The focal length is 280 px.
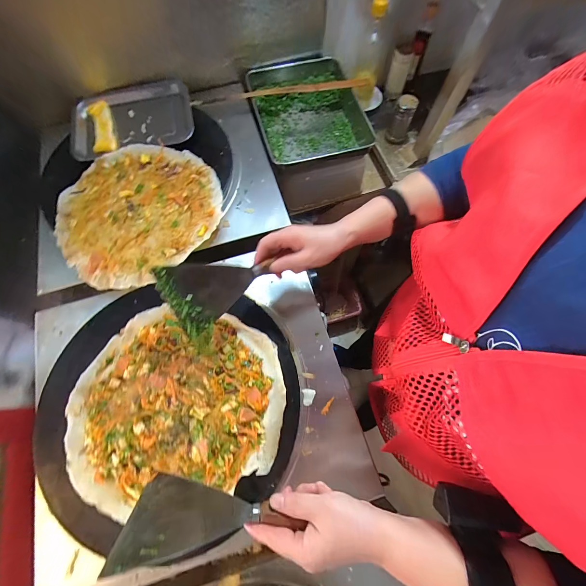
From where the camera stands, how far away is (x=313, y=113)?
2.310 ft

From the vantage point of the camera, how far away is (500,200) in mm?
232

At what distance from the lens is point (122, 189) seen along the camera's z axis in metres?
0.543

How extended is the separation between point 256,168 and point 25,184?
0.580 m

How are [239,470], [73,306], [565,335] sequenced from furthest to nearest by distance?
[73,306] > [239,470] > [565,335]

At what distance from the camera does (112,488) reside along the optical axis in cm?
37.7

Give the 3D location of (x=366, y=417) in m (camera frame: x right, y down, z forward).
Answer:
(0.315, 0.531, 1.177)

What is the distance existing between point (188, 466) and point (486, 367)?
1.276 feet

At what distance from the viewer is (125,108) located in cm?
63.2

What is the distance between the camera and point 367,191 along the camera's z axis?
738mm

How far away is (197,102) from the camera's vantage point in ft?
2.072

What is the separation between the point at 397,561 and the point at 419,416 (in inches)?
5.05

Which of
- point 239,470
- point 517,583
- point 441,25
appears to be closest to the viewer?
point 517,583

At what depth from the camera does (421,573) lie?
0.251 metres

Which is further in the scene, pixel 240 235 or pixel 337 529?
pixel 240 235

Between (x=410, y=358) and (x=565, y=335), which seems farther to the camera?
(x=410, y=358)

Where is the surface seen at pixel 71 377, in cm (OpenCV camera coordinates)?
(-36.4, 13.8, 45.4)

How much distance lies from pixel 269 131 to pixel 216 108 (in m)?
0.129

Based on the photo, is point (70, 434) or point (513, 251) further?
point (70, 434)

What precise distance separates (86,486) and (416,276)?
0.516 m

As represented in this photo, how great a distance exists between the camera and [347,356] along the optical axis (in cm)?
119.9

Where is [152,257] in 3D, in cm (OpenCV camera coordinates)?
(-25.6, -6.4, 50.1)

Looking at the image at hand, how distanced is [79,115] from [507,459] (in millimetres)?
914
